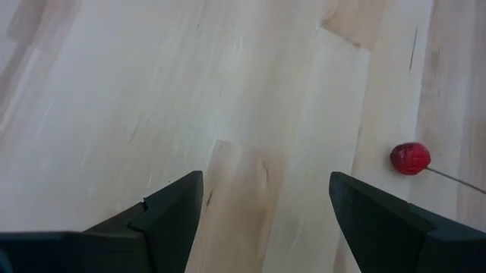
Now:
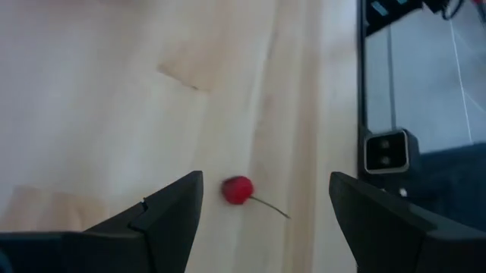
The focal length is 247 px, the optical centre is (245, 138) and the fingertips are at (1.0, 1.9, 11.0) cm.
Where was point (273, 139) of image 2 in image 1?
[443, 103]
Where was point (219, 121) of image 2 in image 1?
[383, 82]
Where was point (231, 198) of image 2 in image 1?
[405, 167]
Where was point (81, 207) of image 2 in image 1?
[266, 162]
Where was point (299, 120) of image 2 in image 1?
[474, 80]
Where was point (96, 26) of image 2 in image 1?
out of view
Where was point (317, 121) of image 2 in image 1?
out of view
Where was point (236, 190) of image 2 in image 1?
[413, 158]
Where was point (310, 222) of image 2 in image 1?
out of view
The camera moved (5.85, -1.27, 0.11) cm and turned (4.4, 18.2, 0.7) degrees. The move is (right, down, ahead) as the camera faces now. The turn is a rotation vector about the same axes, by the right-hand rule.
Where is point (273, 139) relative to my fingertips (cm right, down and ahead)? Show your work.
In image 1: (443, 103)
Lens distortion: small
With the camera's turn undone = (443, 103) rotated by (-4.4, -18.2, -0.7) degrees = (336, 125)
Parallax in x = 336 − 273 = 63 px
Pixels from centre = 336 − 245 = 91 px
Depth = (focal length × move right − pixels from centre × move ahead) / parallax = (247 × 5.85 − 91 × 0.11) / 63 = (1444.95 − 10.01) / 63 = 1434.94 / 63 = 22.8 cm
Right of the camera = (x − centre x) × depth / focal length = (273 − 245) × 22.8 / 247 = 2.6 cm
Down from the camera = (y − centre y) × depth / focal length = (139 − 138) × 22.8 / 247 = 0.1 cm
Offset = (right, down, depth) − fingertips = (2.6, 0.1, 22.8) − (1.0, 1.9, 11.0) = (1.6, -1.8, 11.8) cm
Between the fingers? no
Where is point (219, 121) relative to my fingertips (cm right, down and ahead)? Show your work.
In image 1: (383, 82)
Lens distortion: small
With the camera's turn undone = (383, 82) rotated by (-4.4, -18.2, -0.7) degrees = (291, 106)
Parallax in x = 291 − 219 = 72 px
Pixels from centre = 291 − 245 = 46 px
Depth = (focal length × move right − pixels from centre × move ahead) / parallax = (247 × 5.85 − 46 × 0.11) / 72 = (1444.95 − 5.06) / 72 = 1439.89 / 72 = 20.0 cm
Right of the camera = (x − centre x) × depth / focal length = (219 − 245) × 20.0 / 247 = -2.1 cm
Down from the camera = (y − centre y) × depth / focal length = (121 − 138) × 20.0 / 247 = -1.4 cm
Offset = (right, down, depth) − fingertips = (-2.1, -1.4, 20.0) − (1.0, 1.9, 11.0) = (-3.1, -3.3, 9.0) cm
Between the fingers? no
